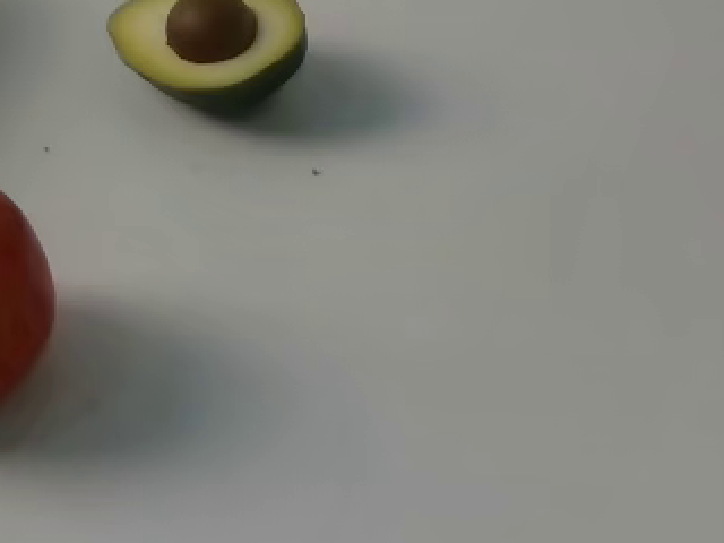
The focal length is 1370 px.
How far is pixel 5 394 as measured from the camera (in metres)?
0.469

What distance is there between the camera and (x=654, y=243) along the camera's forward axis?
1.732ft

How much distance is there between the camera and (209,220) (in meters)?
0.542

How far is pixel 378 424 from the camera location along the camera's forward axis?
47.1cm

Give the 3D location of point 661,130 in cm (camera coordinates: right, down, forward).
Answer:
(12.5, -5.9, 57.4)

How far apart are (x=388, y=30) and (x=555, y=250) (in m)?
0.154

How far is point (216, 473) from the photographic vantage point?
0.458 metres

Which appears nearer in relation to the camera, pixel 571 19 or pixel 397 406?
pixel 397 406

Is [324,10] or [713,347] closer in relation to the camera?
[713,347]

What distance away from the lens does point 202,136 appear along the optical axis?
0.576 m

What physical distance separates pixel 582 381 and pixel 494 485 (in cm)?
5.5

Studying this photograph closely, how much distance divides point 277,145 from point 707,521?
0.778 ft

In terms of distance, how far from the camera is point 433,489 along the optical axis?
1.481 ft

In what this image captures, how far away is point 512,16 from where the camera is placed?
2.066ft

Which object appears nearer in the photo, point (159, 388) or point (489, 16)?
point (159, 388)

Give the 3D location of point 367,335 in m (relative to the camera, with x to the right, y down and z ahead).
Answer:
(0.002, 0.023, 0.499)

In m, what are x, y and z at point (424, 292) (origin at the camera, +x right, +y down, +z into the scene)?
(0.023, 0.008, 0.513)

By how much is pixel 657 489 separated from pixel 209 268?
7.36 inches

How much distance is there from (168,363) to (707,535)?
19.4 cm

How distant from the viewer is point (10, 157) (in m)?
0.570

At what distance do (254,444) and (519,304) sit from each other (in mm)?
113
